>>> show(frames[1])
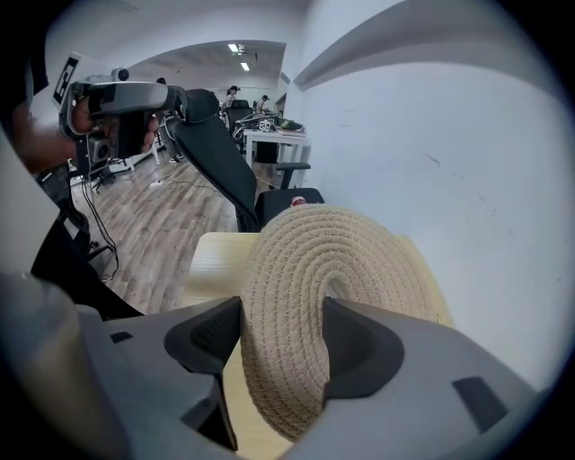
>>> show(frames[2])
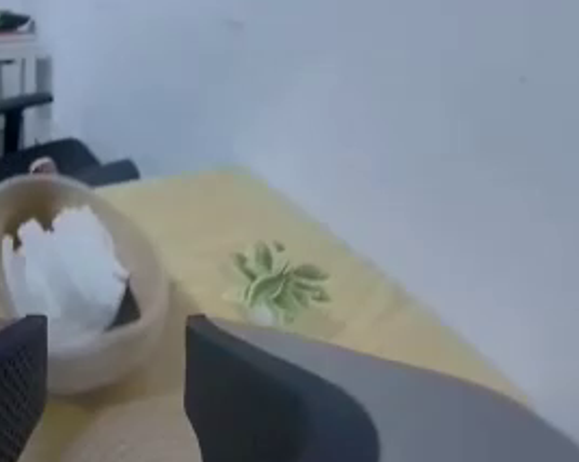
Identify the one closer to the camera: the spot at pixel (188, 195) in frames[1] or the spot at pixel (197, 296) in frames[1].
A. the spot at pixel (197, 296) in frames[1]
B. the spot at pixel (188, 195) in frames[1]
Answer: A
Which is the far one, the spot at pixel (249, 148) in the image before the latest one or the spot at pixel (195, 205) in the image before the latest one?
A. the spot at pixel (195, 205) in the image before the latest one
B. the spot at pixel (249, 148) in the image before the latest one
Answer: A
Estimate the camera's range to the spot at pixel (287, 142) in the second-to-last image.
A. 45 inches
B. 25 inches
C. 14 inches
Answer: A
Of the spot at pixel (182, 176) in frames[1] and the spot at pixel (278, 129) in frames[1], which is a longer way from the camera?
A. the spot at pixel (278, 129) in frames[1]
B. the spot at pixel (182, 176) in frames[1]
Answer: B
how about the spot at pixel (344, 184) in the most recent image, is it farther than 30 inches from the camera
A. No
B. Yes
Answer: A
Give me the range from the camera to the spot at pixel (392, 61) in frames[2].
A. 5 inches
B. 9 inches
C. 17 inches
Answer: C
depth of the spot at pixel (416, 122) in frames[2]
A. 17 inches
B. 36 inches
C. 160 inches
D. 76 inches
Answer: A
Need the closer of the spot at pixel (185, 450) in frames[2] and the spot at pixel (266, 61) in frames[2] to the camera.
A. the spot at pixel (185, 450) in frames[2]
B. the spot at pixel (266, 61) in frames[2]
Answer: A
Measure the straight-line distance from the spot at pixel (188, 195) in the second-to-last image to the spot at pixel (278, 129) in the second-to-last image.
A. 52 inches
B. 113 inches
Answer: A
